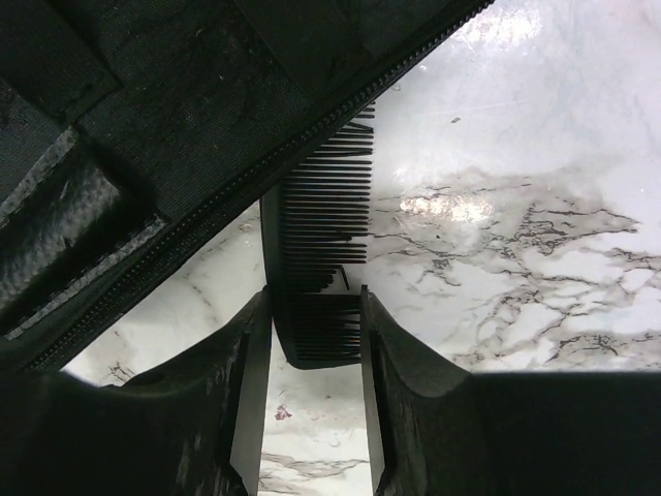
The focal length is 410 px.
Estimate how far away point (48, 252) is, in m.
0.099
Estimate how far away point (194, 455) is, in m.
0.064
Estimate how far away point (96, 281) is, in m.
0.103
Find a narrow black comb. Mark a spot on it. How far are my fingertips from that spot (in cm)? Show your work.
Where the fingertips would meet: at (316, 304), depth ≈ 14.9 cm
Narrow black comb: at (315, 212), depth ≈ 13.8 cm
Forward = object depth - fingertip depth = 13.8 - 14.9 = -1.1 cm
Right of the fingertips ≈ 0.0 cm
Down from the fingertips ≈ -3.2 cm
Straight-line distance = sqrt(forward^2 + right^2 + down^2) = sqrt((-1.1)^2 + 0.0^2 + (-3.2)^2) = 3.4 cm
